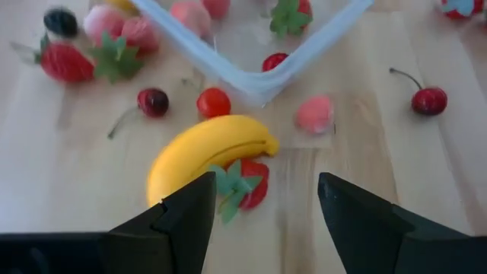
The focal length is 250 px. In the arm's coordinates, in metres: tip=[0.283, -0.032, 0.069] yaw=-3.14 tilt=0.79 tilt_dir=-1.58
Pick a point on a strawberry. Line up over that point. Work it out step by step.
Strawberry: pixel (245, 185)
Going straight down, the gripper lands at: (261, 204)
Gap right in the image ≈ -0.010 m
Gap up in the image ≈ 0.009 m
Image right, in the arm's axes = (cos(yaw), sin(yaw)) = (cos(-3.14), sin(-3.14)) = (-1.000, -0.002)
Image up, in the arm's axes = (-sin(yaw), cos(yaw)) = (0.002, -1.000)
Move = gap right × image right + gap up × image up = -0.010 × (-1.000, -0.002) + 0.009 × (0.002, -1.000) = (0.010, -0.009) m
Target = tip + move = (0.283, -0.032) + (0.010, -0.009) = (0.293, -0.041) m
Length of the move = √(0.010² + (-0.009)²) = 0.013 m
Already lined up (within 0.02 m)? 0.013 < 0.02, so yes
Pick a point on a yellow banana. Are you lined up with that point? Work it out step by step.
Yellow banana: pixel (210, 152)
Going straight down, the gripper lands at: (261, 204)
Gap right in the image ≈ -0.032 m
Gap up in the image ≈ 0.030 m
Image right, in the arm's axes = (cos(yaw), sin(yaw)) = (cos(-3.14), sin(-3.14)) = (-1.000, -0.002)
Image up, in the arm's axes = (-sin(yaw), cos(yaw)) = (0.002, -1.000)
Move = gap right × image right + gap up × image up = -0.032 × (-1.000, -0.002) + 0.030 × (0.002, -1.000) = (0.032, -0.030) m
Target = tip + move = (0.283, -0.032) + (0.032, -0.030) = (0.315, -0.062) m
Length of the move = √(0.032² + (-0.030)²) = 0.044 m
Lined up (within 0.02 m)? 0.044 ≥ 0.02, so no
